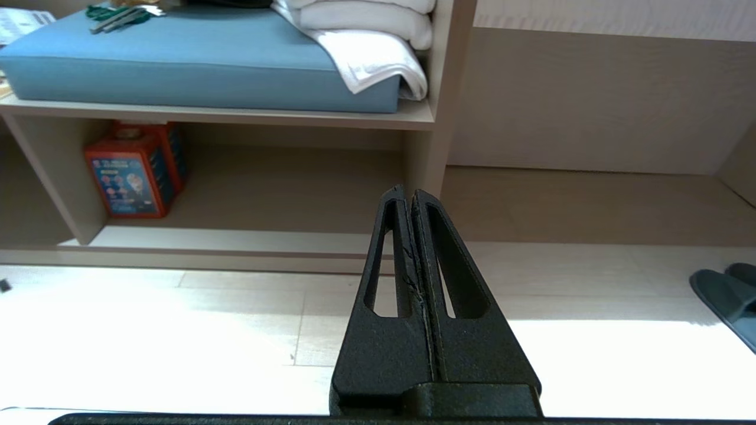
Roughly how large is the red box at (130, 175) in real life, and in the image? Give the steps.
Real size: about 19.6 cm
Endpoints: (119, 140), (143, 217)
Apparent size = sqrt((143 - 119)^2 + (217 - 140)^2) = 81 px
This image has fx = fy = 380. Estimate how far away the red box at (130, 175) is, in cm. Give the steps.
Depth = focal length * real size / apparent size = 380 * 19.6 / 81 = 92.0 cm
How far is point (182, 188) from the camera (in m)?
1.08
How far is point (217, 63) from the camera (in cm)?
66.8
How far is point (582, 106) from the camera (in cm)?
124.9
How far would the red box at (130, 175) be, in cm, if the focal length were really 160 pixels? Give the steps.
Depth = focal length * real size / apparent size = 160 * 19.6 / 81 = 38.7 cm
